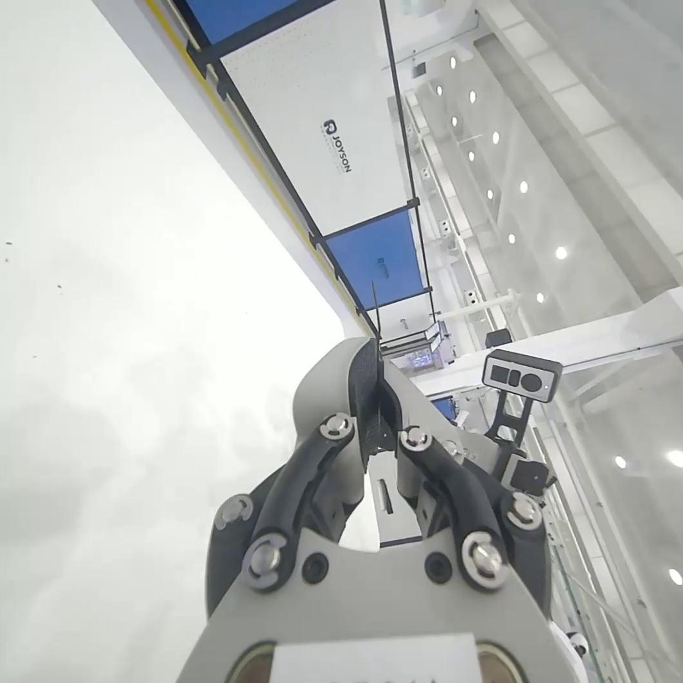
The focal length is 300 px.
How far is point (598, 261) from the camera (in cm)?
308.1
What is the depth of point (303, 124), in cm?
182.8
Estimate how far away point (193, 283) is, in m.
0.314
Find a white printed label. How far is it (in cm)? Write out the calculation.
Pixel: (420, 658)
Edges: (273, 658), (477, 658)
Apparent size = 477 - 273 = 204 px
True size ≈ 3.2 cm
Distance = focal length * true size / apparent size = 300 * 3.2 / 204 = 4.7 cm
